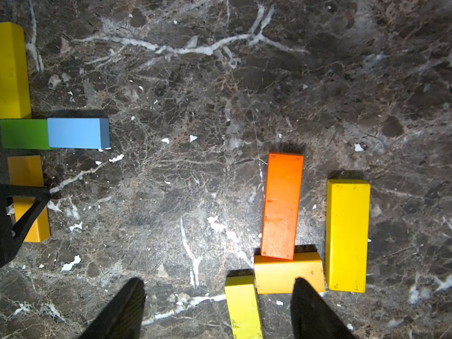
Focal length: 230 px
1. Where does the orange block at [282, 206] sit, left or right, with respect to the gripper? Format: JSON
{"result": "right"}
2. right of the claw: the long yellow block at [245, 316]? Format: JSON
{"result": true}
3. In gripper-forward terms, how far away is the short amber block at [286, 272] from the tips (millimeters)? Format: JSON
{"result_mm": 77}
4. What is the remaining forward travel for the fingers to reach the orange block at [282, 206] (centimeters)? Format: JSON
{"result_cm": 9.8}
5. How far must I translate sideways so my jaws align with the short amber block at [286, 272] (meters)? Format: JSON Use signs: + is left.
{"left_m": -0.063}
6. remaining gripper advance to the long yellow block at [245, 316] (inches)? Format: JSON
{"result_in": 2.7}
